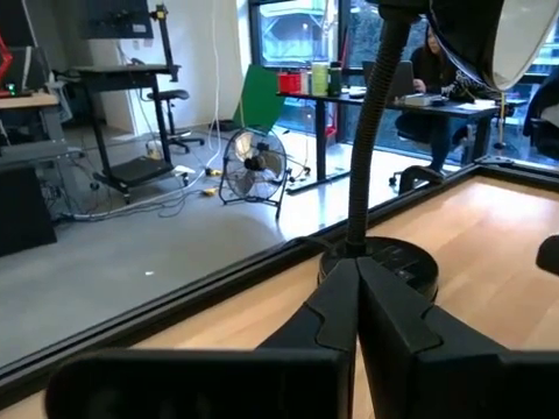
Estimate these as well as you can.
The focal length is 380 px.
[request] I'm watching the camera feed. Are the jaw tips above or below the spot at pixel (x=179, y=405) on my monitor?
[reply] above
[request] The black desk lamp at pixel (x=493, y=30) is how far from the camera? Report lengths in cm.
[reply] 25.2
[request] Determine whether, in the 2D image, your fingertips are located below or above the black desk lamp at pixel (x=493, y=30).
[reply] below
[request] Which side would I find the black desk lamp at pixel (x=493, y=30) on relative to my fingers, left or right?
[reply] right
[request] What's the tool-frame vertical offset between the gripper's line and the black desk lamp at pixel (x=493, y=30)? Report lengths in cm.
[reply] 8.5 up
